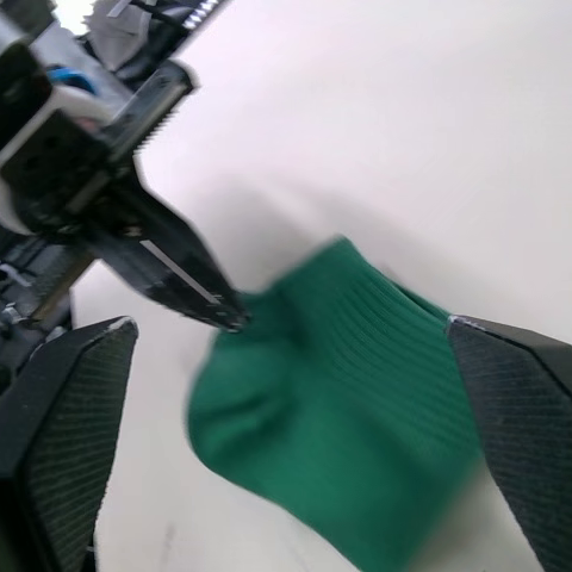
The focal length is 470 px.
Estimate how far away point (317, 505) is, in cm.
16.2
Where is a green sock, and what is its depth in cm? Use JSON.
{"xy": [331, 410], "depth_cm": 17.7}
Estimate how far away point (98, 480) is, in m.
0.077
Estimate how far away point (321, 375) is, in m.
0.187
